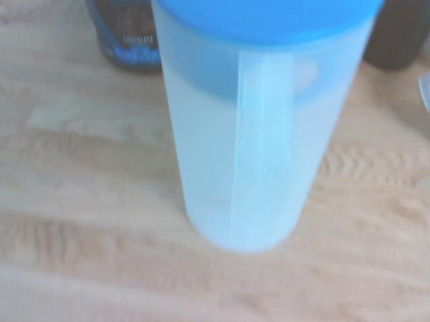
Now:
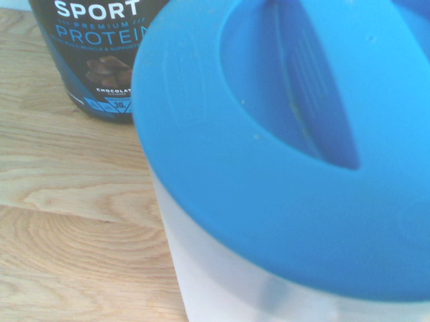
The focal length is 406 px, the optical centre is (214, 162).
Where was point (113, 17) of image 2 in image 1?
out of view
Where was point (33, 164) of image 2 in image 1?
[73, 101]
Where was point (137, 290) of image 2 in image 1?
[151, 189]
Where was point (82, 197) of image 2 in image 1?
[111, 125]
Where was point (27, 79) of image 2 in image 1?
[69, 40]
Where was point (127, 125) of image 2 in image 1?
[147, 74]
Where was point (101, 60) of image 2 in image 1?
[127, 10]
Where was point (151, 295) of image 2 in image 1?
[162, 193]
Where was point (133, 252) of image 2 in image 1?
[149, 164]
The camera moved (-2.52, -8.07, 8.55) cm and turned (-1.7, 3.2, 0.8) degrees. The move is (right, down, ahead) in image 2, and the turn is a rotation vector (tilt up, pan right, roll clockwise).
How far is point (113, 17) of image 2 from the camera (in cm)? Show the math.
Match in image 1: out of view, so can't triangulate
Depth: about 28.1 cm
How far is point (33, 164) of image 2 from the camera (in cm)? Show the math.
Match in image 1: (73, 101)
Lens distortion: small
With the camera's turn undone = (73, 101) rotated by (1.7, -3.2, -0.8) degrees = (45, 89)
Disparity in y = 89 - 164 = -75 px
Pixels from centre = 89 - 162 = -73 px
Depth = (focal length * move down - pixels from centre * move ahead) / disparity = (406 * (-8.07) - (-73) * 8.55) / (-75) = (-3276.42 - (-624.15)) / (-75) = -2652.27 / (-75) = 35.4 cm
